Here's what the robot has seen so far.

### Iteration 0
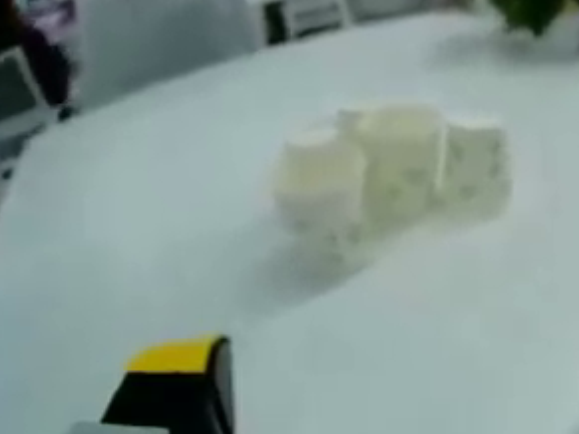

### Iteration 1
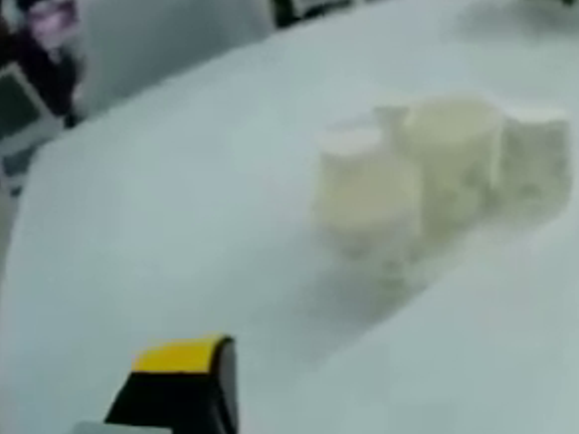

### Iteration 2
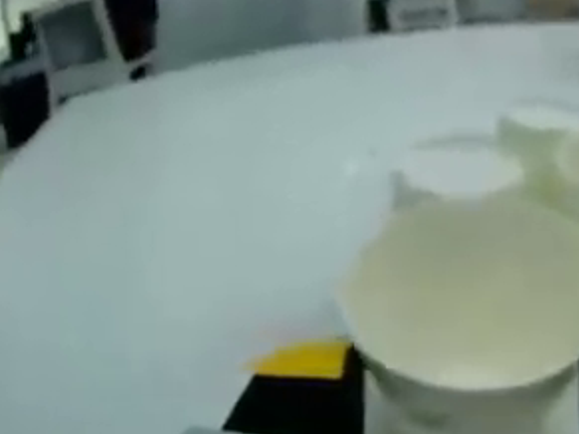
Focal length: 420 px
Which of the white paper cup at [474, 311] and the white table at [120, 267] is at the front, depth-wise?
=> It's the white paper cup.
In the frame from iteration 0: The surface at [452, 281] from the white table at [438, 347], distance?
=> 0.062m
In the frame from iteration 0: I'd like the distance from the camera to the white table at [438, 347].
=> The white table at [438, 347] sits about 0.253m away.
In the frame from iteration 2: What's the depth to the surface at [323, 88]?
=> It's roughly 0.582m from the lens.
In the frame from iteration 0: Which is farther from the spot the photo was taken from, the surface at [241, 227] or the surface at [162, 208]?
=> The surface at [162, 208] is farther.
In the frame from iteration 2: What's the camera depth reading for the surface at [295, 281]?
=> I'd say 0.248m.
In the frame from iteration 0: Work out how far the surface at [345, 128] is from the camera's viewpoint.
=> 0.355m from the camera.
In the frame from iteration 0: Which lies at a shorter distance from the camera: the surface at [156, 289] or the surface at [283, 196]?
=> Looks like the surface at [283, 196].
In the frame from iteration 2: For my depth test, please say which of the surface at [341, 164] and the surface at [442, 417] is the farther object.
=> The surface at [341, 164] is further away.
